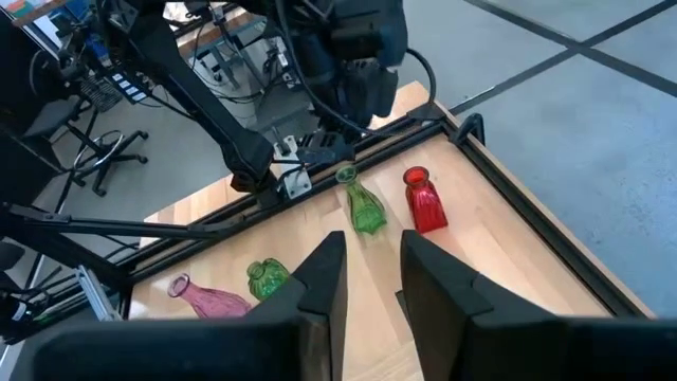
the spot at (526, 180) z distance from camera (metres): 1.5
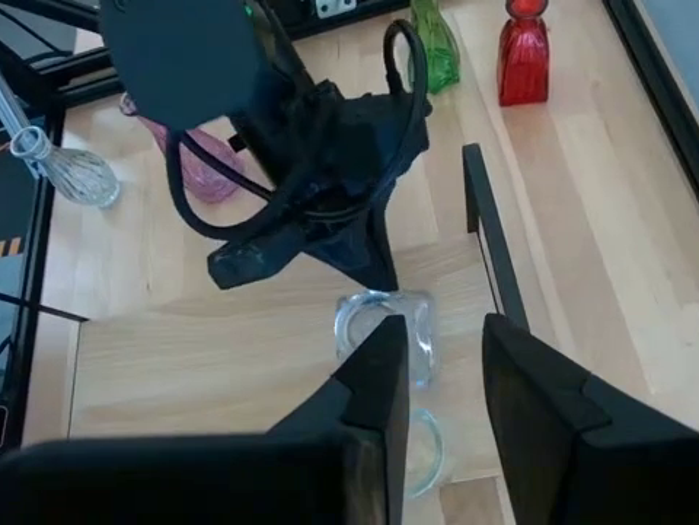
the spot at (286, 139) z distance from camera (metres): 0.3
